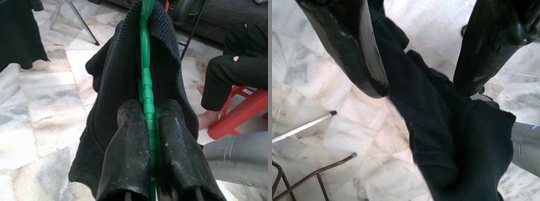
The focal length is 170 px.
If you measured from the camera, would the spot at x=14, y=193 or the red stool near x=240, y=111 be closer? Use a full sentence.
Of the spot at x=14, y=193 and the red stool near x=240, y=111, the shallower in depth is the spot at x=14, y=193.

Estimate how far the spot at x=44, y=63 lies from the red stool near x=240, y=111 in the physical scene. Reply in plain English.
Straight-line distance, the red stool near x=240, y=111 to the spot at x=44, y=63: 116.5 cm.

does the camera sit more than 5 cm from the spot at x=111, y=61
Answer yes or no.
Yes.

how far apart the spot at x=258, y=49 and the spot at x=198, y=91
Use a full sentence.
Measured point to point, the spot at x=258, y=49 and the spot at x=198, y=91 are 39.7 cm apart.

